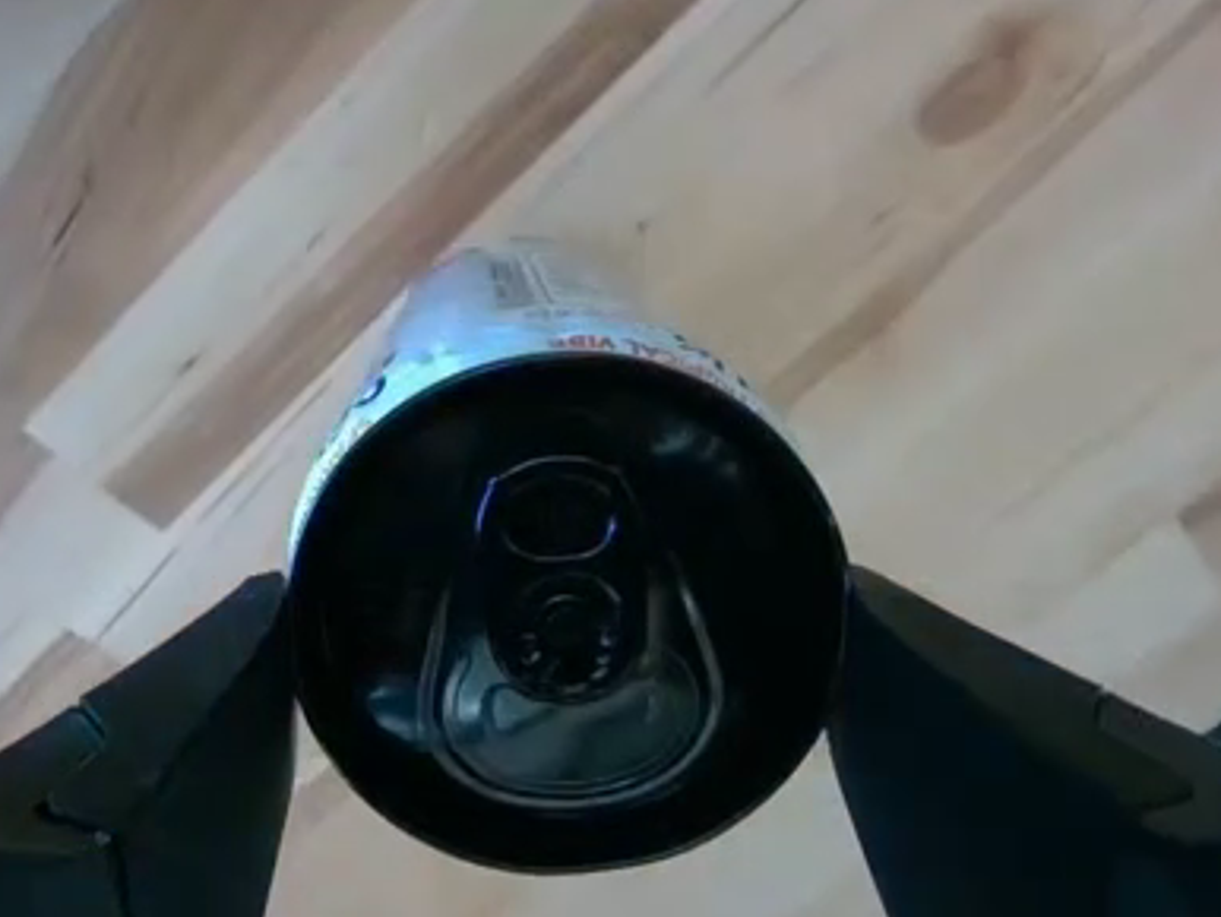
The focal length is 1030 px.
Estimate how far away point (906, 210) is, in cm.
25.8
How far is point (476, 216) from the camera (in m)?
0.244
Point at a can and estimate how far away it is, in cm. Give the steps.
Location: (567, 596)
Endpoints: (340, 424), (789, 769)
Apparent span = √((789 − 340)² + (769 − 424)²) = 566 px
True span ≈ 5.5 cm
Distance from the camera = focal length × true span / apparent span = 1030 × 5.5 / 566 = 10.0 cm
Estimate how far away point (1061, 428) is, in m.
0.294
